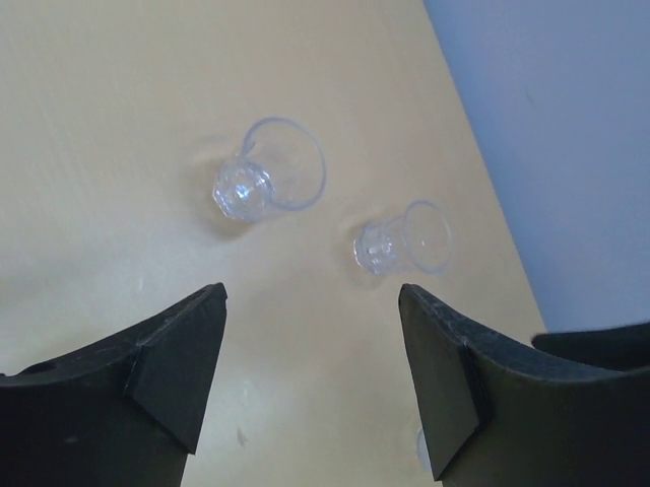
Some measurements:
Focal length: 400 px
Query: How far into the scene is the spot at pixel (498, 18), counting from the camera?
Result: 500 millimeters
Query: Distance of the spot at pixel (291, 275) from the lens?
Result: 321 millimeters
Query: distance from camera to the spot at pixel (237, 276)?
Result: 292 millimeters
